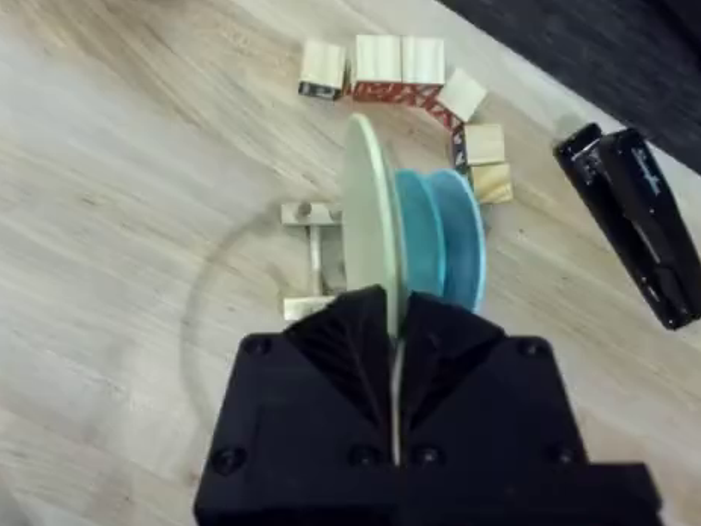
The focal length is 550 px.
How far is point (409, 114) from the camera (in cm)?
42.5
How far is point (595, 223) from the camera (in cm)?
45.7
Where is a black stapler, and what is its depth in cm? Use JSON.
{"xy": [610, 165], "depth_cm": 41.1}
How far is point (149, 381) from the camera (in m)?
0.39
